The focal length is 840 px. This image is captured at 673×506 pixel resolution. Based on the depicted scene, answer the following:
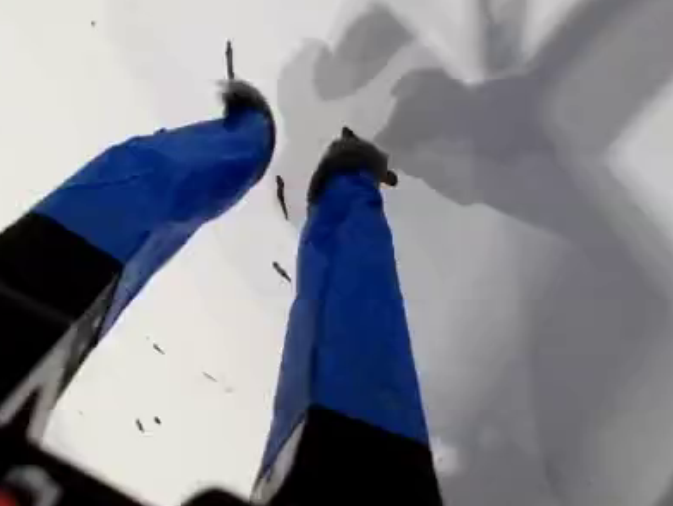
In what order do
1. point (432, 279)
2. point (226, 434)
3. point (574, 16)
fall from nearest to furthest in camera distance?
point (574, 16), point (432, 279), point (226, 434)

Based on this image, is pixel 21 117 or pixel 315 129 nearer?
pixel 315 129

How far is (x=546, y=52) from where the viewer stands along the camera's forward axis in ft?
0.485

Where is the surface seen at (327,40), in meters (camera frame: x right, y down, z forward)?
(-0.002, -0.045, 0.178)

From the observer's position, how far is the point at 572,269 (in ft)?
0.519

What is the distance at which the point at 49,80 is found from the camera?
25.2 cm

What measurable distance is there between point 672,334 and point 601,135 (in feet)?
0.122

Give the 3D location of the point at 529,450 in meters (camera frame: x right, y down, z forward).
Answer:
(0.040, 0.041, 0.178)

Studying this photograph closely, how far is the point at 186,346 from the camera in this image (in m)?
0.249

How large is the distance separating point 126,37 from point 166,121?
0.025 m

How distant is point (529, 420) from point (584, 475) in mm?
15

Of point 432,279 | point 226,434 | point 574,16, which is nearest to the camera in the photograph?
point 574,16

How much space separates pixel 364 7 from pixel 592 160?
0.056 m

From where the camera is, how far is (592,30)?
14.2cm

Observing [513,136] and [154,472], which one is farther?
[154,472]

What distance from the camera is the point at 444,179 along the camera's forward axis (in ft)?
0.558

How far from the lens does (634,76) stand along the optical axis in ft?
0.458

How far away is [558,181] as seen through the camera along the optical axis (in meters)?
0.154

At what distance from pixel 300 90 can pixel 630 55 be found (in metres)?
0.074

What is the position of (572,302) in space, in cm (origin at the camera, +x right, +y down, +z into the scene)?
(4.4, 0.9, 16.0)

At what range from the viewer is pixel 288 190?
7.94 inches

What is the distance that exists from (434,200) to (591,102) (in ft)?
0.129
